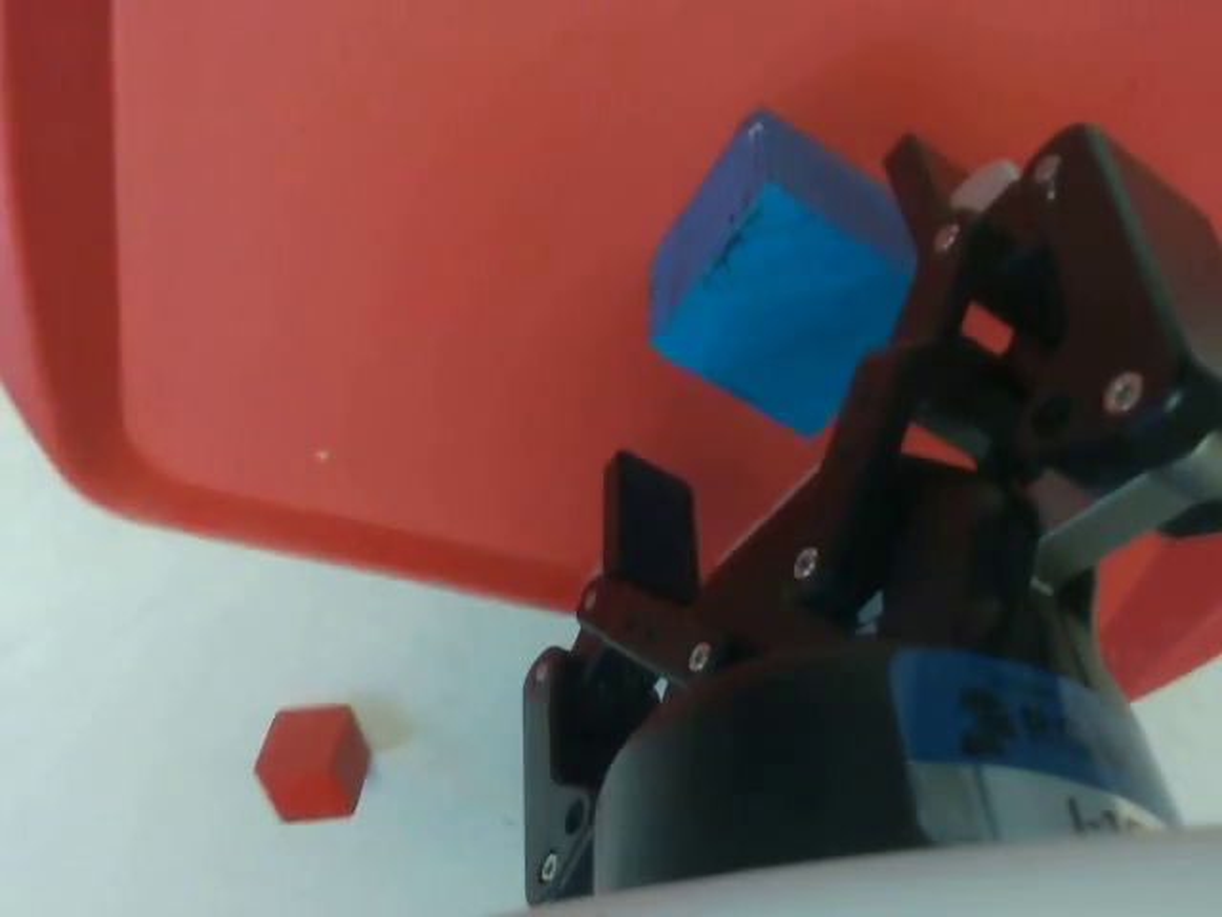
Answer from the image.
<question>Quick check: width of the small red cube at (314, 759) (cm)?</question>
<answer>My estimate is 4.2 cm.</answer>
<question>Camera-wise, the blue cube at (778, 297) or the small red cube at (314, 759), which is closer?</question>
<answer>It's the blue cube.</answer>
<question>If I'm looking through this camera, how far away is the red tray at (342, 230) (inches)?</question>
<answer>Roughly 12.3 in.</answer>
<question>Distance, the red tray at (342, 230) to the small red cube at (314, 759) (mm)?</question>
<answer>Roughly 197 mm in a straight line.</answer>
